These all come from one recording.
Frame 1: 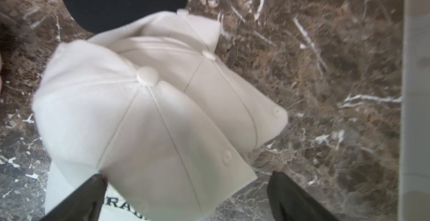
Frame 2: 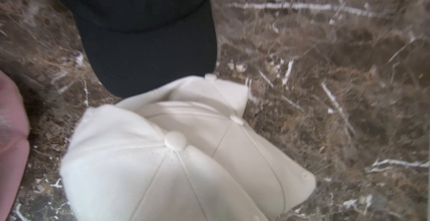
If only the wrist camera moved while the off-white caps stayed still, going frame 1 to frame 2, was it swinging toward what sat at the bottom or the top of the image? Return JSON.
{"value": "the top"}
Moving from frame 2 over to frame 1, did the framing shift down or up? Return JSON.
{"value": "down"}
